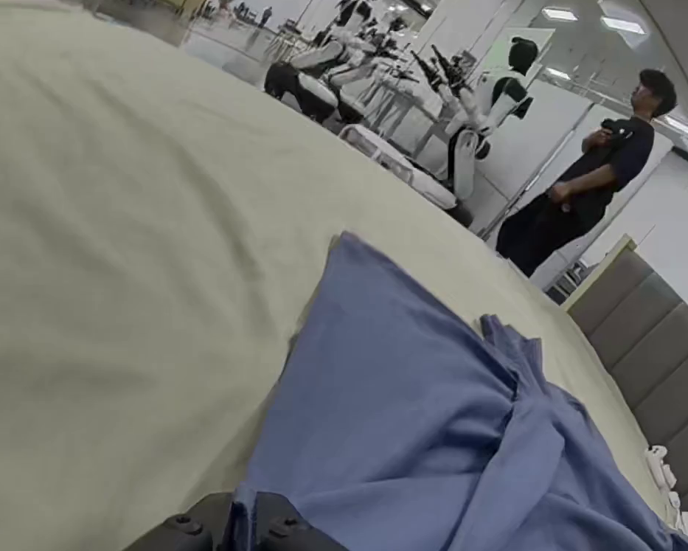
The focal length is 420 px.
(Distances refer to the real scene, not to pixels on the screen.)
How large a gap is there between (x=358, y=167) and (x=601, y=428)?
689 mm

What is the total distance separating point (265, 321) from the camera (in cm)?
25.3

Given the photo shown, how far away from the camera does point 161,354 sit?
0.182 m

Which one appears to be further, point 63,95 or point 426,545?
point 63,95

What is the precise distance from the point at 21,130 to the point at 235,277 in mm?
208

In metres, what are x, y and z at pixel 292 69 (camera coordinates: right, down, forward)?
(-0.395, -1.908, 3.593)

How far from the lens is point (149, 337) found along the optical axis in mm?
185

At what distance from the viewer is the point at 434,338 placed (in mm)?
380

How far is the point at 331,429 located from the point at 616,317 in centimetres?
139.5

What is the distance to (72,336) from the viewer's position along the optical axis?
0.157 meters

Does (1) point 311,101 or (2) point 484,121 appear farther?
(1) point 311,101

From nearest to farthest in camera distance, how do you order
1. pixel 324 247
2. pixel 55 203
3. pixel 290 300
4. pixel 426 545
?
pixel 426 545
pixel 55 203
pixel 290 300
pixel 324 247

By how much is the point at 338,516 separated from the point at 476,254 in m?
0.902

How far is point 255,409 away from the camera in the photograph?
0.194 metres

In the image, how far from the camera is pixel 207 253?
272 mm

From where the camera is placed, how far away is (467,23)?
5388mm

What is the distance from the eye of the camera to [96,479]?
0.391 feet

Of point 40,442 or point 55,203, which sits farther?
point 55,203

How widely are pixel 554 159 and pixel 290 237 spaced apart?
3720mm

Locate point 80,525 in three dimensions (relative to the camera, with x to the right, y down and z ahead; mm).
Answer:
(-85, 84, 103)

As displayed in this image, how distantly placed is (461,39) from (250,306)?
21.468 ft

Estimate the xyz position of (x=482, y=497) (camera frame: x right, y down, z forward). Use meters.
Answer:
(0.091, 0.131, 0.228)

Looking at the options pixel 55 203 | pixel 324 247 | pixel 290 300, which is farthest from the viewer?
pixel 324 247
